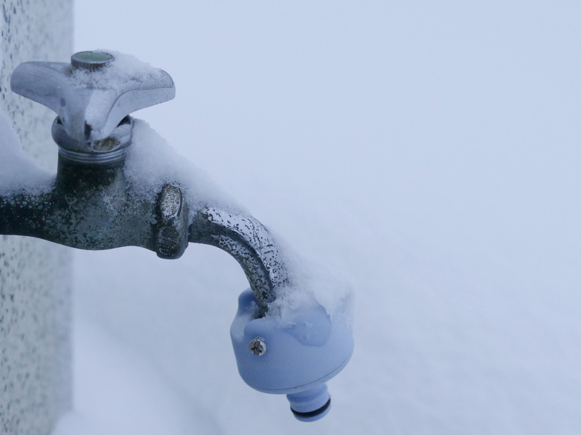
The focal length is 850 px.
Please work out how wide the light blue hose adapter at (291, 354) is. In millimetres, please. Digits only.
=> 43
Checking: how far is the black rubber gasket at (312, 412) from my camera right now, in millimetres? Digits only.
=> 348
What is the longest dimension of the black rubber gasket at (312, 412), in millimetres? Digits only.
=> 15
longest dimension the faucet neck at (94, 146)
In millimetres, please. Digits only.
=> 24
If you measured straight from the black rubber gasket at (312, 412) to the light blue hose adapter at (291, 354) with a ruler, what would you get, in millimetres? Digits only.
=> 40
